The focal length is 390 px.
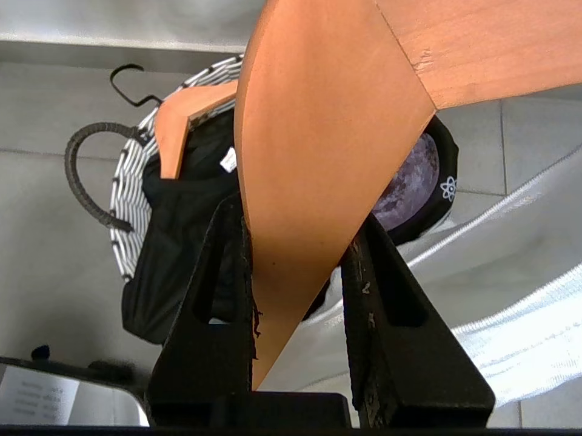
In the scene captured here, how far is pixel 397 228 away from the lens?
37.3 centimetres

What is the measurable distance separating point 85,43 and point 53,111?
0.566ft

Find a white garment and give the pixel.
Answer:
(556, 254)

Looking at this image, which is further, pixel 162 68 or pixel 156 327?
pixel 162 68

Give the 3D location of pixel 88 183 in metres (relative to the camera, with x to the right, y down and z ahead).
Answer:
(-0.431, -0.073, 0.814)

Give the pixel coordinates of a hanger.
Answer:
(332,122)

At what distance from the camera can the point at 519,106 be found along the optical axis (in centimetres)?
84.2

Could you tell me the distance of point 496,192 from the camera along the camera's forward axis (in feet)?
2.593

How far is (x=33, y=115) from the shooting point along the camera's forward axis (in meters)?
0.876

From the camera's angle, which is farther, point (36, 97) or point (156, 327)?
point (36, 97)

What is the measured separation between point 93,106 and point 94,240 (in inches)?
12.76

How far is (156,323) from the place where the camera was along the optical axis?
39.9 cm

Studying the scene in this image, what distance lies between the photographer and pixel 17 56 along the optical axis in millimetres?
897

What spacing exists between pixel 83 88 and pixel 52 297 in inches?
19.05

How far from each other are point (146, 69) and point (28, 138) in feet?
1.020

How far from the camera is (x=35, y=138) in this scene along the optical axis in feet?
2.813

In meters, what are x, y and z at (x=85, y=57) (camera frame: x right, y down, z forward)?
(-0.475, -0.371, 0.880)

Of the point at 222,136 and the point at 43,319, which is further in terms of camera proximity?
the point at 43,319

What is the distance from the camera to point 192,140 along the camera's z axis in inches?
18.56
